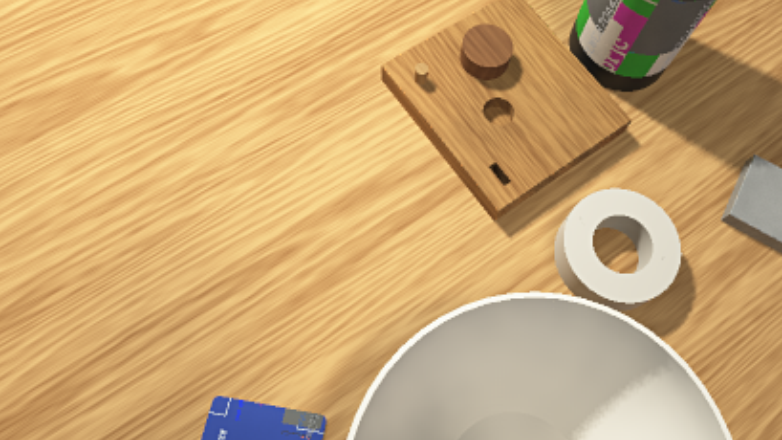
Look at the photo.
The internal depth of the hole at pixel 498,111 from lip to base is 0.4 inches.
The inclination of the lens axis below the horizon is 69 deg.
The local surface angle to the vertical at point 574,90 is 90 deg.
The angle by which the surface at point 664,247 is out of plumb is 90 deg.
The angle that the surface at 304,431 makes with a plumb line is 90 deg.
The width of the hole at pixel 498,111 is 0.7 inches.
